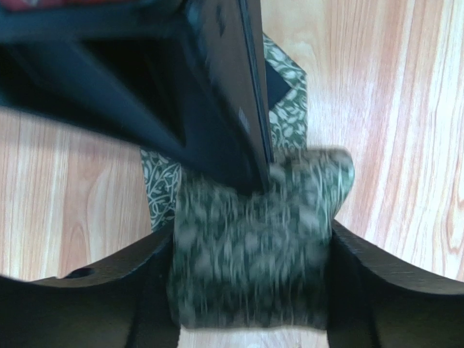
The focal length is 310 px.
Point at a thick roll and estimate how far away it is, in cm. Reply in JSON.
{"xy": [254, 278], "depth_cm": 10.1}
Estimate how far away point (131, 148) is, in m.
0.153
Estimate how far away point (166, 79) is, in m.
0.066
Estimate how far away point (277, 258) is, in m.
0.102
